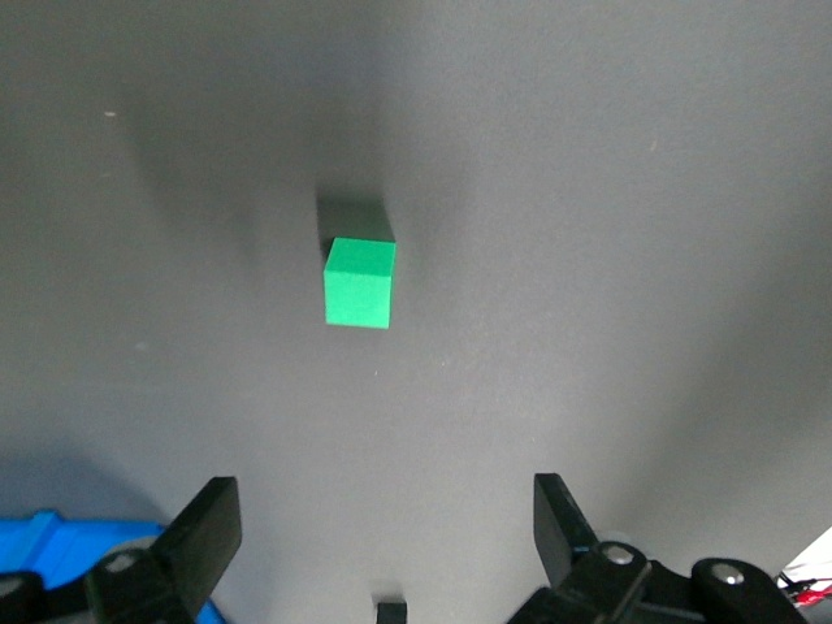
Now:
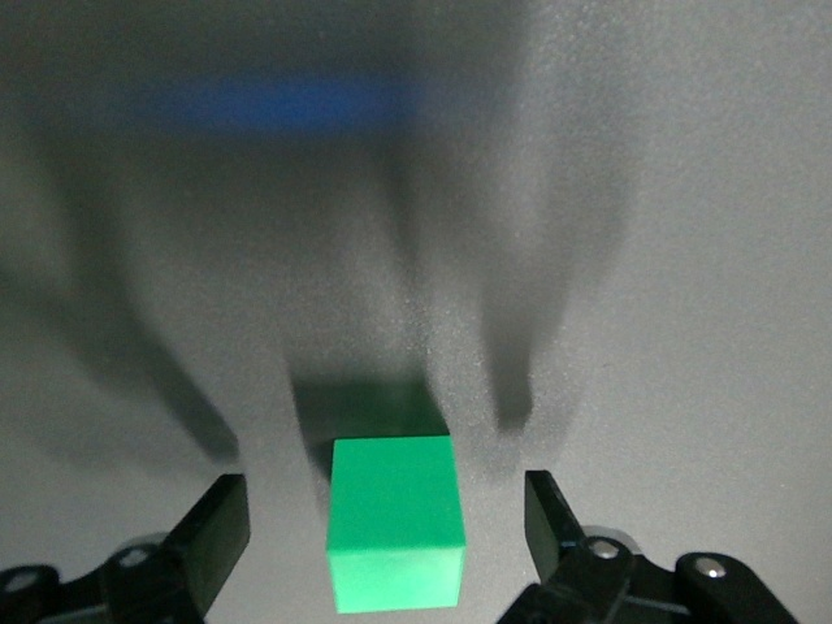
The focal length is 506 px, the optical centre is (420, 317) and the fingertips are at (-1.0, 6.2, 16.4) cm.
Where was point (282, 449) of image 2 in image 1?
[305, 240]
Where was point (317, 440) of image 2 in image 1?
[326, 236]
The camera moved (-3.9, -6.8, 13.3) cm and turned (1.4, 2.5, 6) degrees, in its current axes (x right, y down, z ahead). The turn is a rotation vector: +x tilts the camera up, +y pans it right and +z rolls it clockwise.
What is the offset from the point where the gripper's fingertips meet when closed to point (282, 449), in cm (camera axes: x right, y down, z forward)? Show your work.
In image 1: (305, 240)
Lens distortion: small
With the camera's turn undone = (305, 240) rotated by (-1.4, -2.5, -6) degrees = (275, 265)
Shift in y = 265 - 449 = -184 px
Pixels from centre = 265 - 317 = -52 px
Depth = (focal length × move down - pixels from centre × move ahead) / shift = (506 × (-6.8) - (-52) × 13.3) / (-184) = (-3440.8 - (-691.6)) / (-184) = -2749.2 / (-184) = 14.9 cm
Right of the camera = (x - centre x) × depth / focal length = (282 - 420) × 14.9 / 506 = -4.1 cm
Down from the camera = (y - centre y) × depth / focal length = (449 - 317) × 14.9 / 506 = 3.9 cm
From the fingertips = (right, down, depth) - fingertips = (-4.1, 3.9, 14.9) - (-1.0, 6.2, 16.4) = (-3.1, -2.3, -1.5) cm
If I closed now, would that point be between the fingertips? no
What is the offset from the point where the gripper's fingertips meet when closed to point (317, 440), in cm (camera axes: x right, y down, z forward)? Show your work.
In image 1: (326, 236)
Lens distortion: small
With the camera's turn undone = (326, 236) rotated by (-1.4, -2.5, -6) degrees = (296, 259)
Shift in y = 259 - 440 = -181 px
Pixels from centre = 259 - 317 = -58 px
Depth = (focal length × move down - pixels from centre × move ahead) / shift = (506 × (-6.8) - (-58) × 13.3) / (-181) = (-3440.8 - (-771.4)) / (-181) = -2669.4 / (-181) = 14.7 cm
Right of the camera = (x - centre x) × depth / focal length = (317 - 420) × 14.7 / 506 = -3.0 cm
Down from the camera = (y - centre y) × depth / focal length = (440 - 317) × 14.7 / 506 = 3.6 cm
From the fingertips = (right, down, depth) - fingertips = (-3.0, 3.6, 14.7) - (-1.0, 6.2, 16.4) = (-2.0, -2.6, -1.7) cm
If I closed now, would that point be between the fingertips? no
